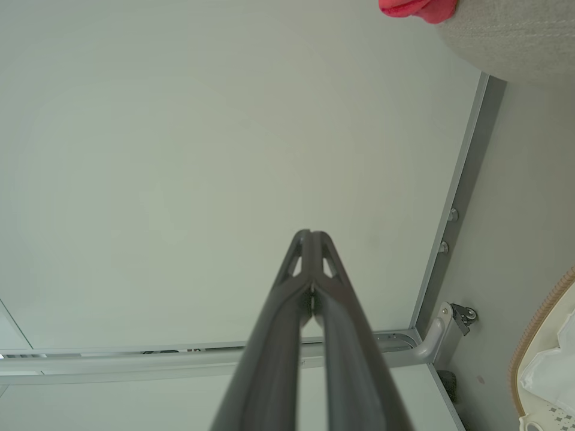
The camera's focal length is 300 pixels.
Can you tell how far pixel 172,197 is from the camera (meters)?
0.675 m
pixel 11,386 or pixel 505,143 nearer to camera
pixel 505,143
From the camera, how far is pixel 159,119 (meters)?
0.597 m
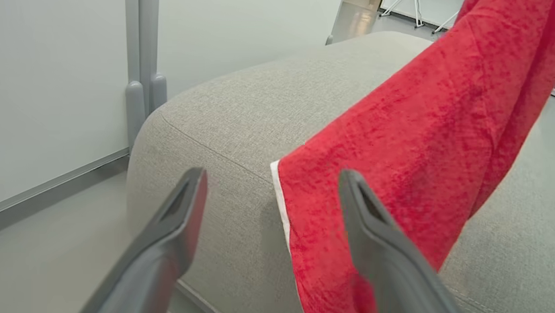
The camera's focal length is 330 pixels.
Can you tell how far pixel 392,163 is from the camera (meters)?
0.240 m
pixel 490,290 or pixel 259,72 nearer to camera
pixel 490,290
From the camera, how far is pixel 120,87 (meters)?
0.665 m
